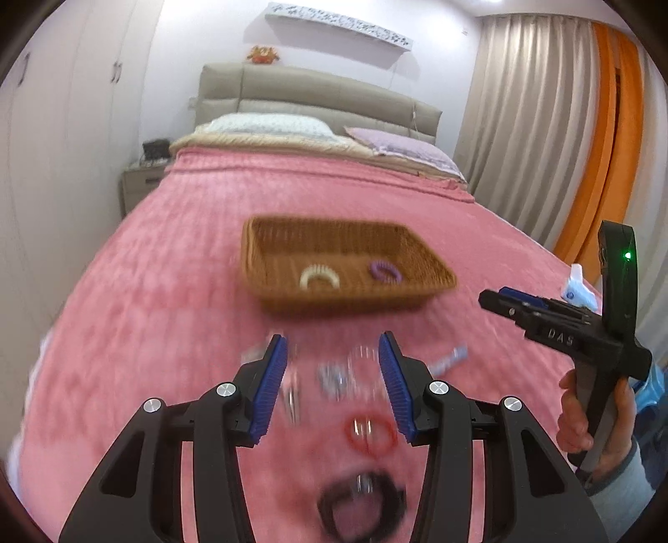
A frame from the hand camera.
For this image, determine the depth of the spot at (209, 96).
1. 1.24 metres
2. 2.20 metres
1
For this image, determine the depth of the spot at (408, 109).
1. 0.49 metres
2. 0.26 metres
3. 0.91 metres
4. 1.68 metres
4
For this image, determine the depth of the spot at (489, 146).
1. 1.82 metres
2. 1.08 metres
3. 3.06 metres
1
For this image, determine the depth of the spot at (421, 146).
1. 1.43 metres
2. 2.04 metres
1
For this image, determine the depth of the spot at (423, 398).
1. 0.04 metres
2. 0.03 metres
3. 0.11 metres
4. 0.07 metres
4
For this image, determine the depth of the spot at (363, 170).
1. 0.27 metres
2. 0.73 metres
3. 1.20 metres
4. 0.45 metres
3
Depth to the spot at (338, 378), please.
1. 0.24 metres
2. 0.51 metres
1
